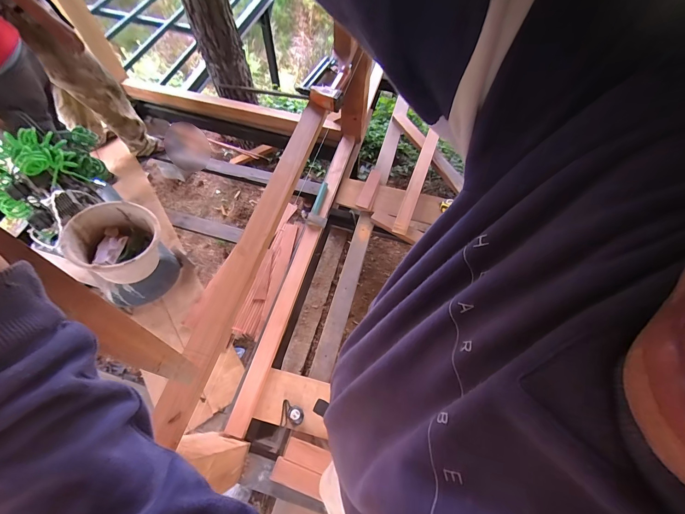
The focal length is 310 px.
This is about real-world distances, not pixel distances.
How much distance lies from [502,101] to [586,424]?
0.152 meters

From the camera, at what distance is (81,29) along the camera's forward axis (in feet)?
6.343

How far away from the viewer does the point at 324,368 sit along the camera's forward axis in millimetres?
1348

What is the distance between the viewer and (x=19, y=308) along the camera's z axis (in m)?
0.157

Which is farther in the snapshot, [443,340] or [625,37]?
[443,340]

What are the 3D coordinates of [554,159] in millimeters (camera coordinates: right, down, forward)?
(110, -51, 164)

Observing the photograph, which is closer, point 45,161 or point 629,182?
point 629,182

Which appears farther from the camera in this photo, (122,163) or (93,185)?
(122,163)

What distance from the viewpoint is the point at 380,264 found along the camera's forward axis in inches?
101.66

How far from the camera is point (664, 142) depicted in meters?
0.134

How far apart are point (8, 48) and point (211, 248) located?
5.090 ft

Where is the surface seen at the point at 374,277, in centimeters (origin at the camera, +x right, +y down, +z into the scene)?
(26.3, 16.2, 254.7)

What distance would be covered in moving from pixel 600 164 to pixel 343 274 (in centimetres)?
135.1

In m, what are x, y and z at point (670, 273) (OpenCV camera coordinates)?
(0.133, 0.007, 0.127)

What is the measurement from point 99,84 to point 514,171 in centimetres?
218.2

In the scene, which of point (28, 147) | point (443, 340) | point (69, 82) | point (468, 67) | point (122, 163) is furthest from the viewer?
point (122, 163)

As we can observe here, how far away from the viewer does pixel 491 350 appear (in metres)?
0.180

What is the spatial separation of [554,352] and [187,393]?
0.719 m

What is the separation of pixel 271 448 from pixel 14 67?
204.1 centimetres

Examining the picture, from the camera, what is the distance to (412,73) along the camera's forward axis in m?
0.170

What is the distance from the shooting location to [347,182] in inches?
69.90

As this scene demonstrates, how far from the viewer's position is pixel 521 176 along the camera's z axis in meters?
0.179

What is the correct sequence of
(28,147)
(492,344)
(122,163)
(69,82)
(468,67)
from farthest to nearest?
1. (122,163)
2. (69,82)
3. (28,147)
4. (492,344)
5. (468,67)
